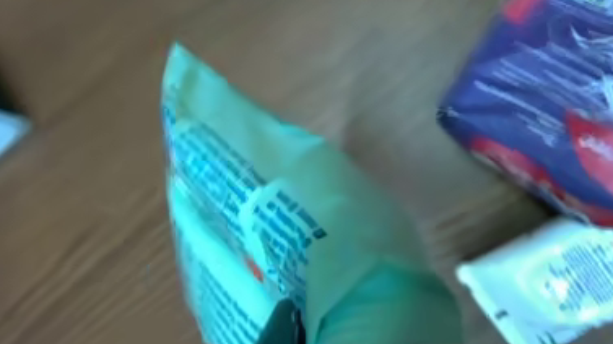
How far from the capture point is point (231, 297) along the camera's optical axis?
128mm

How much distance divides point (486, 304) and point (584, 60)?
15.3 centimetres

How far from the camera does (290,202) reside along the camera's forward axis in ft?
0.337

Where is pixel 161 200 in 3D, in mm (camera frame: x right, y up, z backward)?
(-106, -20, -395)

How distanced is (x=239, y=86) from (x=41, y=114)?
16.9 centimetres

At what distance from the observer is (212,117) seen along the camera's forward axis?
13.7cm

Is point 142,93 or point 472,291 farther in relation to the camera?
point 142,93

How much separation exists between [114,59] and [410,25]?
224 millimetres

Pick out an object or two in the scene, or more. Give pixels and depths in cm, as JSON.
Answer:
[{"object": "green packet", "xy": [275, 239], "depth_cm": 10.2}]

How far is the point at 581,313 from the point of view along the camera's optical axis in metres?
0.289

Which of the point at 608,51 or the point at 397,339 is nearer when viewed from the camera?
the point at 397,339

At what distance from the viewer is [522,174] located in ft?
0.935

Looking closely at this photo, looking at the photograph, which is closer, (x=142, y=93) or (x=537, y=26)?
(x=537, y=26)

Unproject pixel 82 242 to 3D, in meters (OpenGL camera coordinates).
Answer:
(-0.171, -0.054, -0.413)

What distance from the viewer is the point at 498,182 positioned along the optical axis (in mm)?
332

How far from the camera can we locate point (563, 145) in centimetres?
25.5

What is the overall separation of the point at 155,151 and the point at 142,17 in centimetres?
10.3

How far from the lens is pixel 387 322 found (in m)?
0.078
